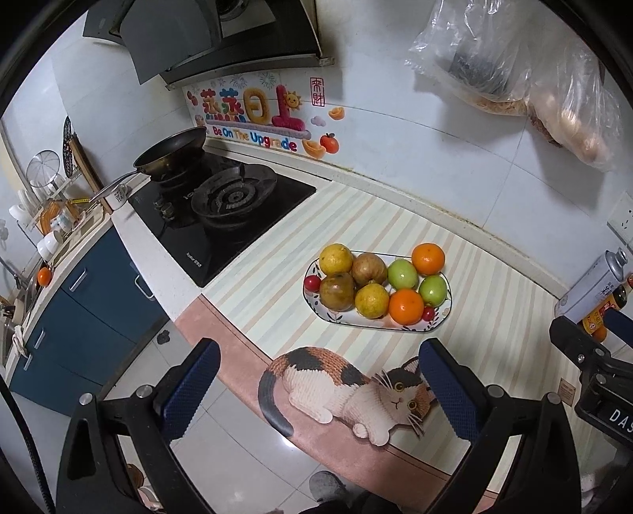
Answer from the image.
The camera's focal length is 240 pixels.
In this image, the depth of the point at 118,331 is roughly 959 millimetres.
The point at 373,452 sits 284 millimetres from the camera.
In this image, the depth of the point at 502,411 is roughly 52 millimetres.
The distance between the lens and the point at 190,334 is 421 millimetres.
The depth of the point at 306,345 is 401 millimetres.
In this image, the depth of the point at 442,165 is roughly 445 millimetres.
